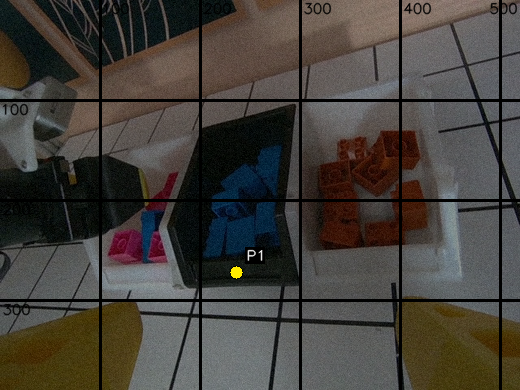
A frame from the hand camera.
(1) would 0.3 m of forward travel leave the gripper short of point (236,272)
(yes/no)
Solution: No.
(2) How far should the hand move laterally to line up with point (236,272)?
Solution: 0.024 m left.
